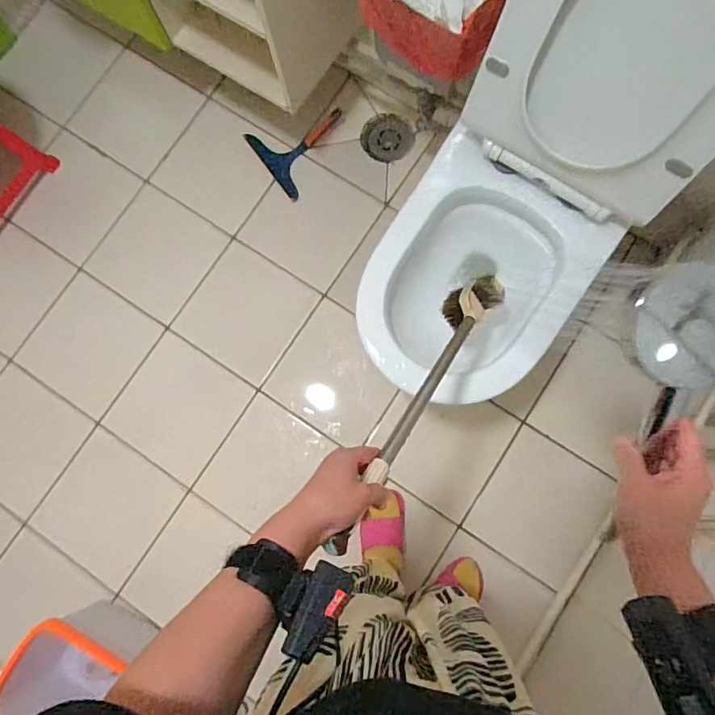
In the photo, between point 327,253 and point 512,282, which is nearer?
point 512,282

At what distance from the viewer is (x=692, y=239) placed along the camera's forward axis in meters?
1.056

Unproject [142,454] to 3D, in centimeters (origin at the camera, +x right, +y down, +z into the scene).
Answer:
(-55.9, 25.3, 125.0)

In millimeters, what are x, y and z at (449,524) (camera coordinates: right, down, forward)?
(228, 412, 1184)

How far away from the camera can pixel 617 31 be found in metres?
0.635

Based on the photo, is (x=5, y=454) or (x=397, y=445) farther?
(x=5, y=454)

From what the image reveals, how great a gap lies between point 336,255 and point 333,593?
3.354 feet

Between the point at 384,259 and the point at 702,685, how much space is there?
27.85 inches

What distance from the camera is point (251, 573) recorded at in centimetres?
35.9

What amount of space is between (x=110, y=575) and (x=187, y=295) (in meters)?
0.741

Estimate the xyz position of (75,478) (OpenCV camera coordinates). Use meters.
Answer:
(-0.723, 0.309, 1.231)

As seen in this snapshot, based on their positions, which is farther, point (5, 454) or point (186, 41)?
point (5, 454)

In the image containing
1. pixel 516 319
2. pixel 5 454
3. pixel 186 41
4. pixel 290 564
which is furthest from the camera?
pixel 5 454

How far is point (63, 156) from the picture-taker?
130.3cm

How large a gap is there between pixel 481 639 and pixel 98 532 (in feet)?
3.302

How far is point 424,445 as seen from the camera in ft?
3.942

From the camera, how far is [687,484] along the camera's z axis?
382 millimetres

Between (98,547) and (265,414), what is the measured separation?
21.64 inches

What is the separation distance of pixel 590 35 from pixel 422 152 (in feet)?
2.134

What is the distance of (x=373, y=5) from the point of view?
0.874m

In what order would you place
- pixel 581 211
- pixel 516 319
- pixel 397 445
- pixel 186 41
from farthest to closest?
pixel 186 41 → pixel 516 319 → pixel 581 211 → pixel 397 445

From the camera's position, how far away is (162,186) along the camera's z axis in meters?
1.321

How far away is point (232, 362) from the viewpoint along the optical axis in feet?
4.136
